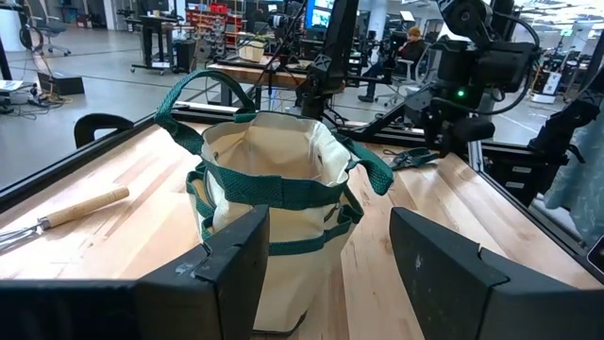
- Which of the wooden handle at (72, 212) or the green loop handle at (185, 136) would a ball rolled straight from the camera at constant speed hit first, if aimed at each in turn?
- The green loop handle.
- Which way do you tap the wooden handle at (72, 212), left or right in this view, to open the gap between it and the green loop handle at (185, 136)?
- Left.
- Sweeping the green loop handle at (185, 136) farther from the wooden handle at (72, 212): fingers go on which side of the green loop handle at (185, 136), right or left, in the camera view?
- Left.
